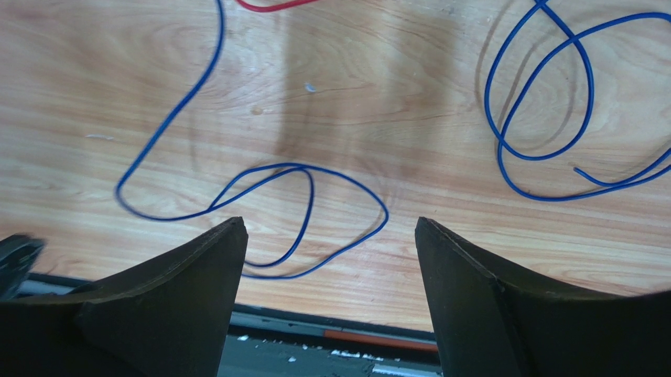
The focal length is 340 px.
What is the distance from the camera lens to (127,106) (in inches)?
6.28

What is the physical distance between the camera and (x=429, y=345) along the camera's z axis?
0.851 ft

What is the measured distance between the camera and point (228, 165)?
6.86 inches

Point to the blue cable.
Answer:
(299, 166)

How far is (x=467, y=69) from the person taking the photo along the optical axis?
0.139 m

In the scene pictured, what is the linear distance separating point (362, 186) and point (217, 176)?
0.250 ft

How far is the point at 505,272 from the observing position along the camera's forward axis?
0.084 metres

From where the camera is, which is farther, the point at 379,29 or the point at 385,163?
the point at 385,163

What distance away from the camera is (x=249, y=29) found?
136mm

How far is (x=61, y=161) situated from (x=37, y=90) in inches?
1.54

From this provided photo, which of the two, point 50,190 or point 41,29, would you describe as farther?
point 50,190

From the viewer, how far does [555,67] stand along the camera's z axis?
136mm

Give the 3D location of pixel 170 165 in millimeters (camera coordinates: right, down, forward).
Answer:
(-84, -12, 176)

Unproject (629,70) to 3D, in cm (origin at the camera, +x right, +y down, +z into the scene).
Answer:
(12.0, -4.7, 13.5)

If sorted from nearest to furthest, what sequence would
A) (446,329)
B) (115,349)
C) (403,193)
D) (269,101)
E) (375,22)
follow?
(115,349) < (446,329) < (375,22) < (269,101) < (403,193)

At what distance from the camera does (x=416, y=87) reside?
0.476 ft

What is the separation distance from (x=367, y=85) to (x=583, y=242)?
0.491ft

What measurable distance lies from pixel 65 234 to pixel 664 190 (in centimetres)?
33.5
